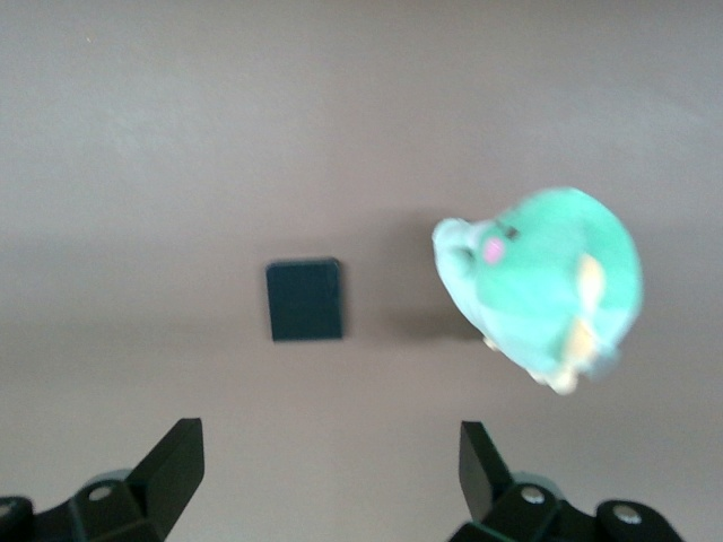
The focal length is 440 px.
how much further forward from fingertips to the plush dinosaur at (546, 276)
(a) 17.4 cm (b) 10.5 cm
b

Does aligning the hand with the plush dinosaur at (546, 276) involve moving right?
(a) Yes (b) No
a

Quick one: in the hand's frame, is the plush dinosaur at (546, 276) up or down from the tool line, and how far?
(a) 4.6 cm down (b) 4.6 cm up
b

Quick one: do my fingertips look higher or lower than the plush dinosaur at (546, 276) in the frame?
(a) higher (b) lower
b

